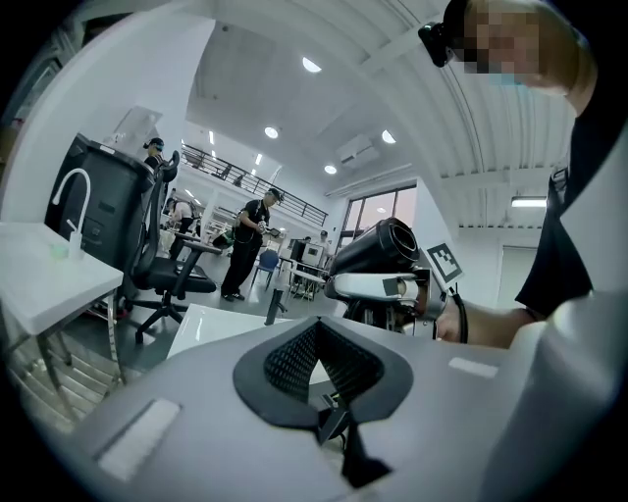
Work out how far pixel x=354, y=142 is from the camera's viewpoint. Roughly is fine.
4.1 m
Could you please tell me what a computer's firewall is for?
Blocking unwanted network traffic
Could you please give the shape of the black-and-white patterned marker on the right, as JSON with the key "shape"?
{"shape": "square"}
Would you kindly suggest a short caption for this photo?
Fisheye gripper view of a busy indoor workspace
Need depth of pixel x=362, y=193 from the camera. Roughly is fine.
5.8 m
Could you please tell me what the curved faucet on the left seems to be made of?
It seems to be made of white plastic or white-coated metal.
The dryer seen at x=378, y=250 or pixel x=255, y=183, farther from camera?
pixel x=255, y=183
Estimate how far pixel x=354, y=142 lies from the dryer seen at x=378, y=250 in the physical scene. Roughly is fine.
5.3 m
